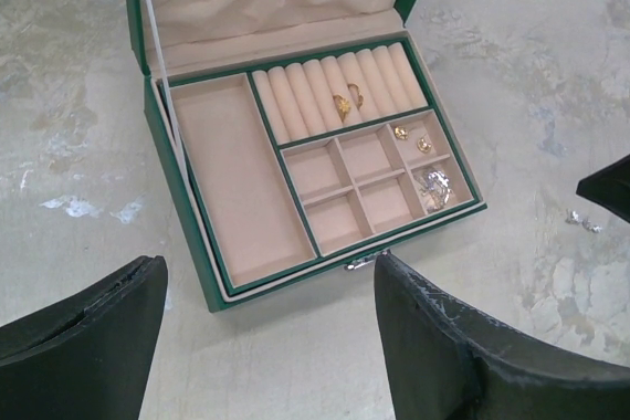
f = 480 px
Give me the depth of the green jewelry box at 314,161.
Answer: approx. 0.366 m
Left of the end effector or right of it, where's the green jewelry box at 314,161?
Answer: right
